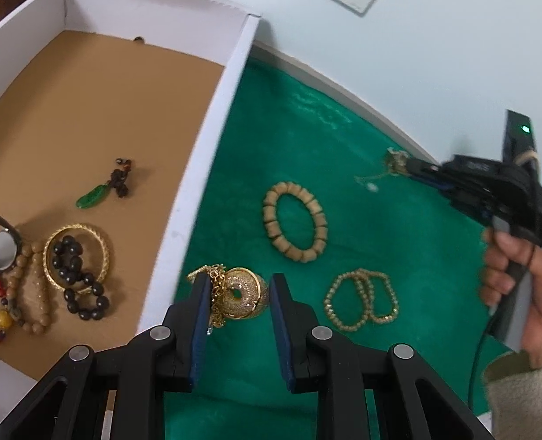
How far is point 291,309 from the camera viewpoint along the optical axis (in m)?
0.095

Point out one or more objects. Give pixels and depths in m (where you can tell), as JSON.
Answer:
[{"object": "green cloth", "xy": [285, 132], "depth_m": 0.352}, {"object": "wooden bead bracelet", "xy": [269, 224]}, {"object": "dark bead bracelet", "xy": [78, 273]}, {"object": "green leaf charm", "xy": [91, 197], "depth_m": 0.219}, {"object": "gold bangle", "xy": [105, 246]}, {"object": "round gold pendant", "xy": [241, 295], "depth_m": 0.115}]

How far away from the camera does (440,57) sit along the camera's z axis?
0.912 feet

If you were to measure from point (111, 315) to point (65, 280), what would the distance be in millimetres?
52

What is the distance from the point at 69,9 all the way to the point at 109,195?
0.323 metres

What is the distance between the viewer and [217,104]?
199mm

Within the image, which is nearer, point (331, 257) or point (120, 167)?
point (120, 167)

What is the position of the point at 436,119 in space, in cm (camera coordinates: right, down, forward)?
(28.1, -16.3, 37.1)

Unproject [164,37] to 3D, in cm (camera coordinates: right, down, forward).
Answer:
(-14.4, -26.0, 29.9)

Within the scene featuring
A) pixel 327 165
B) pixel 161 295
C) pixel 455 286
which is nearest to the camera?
pixel 161 295

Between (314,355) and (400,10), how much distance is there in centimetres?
38.0

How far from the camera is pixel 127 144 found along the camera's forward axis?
25.4cm

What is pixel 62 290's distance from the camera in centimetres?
18.3

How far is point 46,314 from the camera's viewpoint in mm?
170

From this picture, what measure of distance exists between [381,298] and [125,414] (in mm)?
354

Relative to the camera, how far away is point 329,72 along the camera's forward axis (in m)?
0.360

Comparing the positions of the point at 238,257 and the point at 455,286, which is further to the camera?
the point at 455,286

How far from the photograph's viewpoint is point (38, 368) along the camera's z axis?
151 millimetres
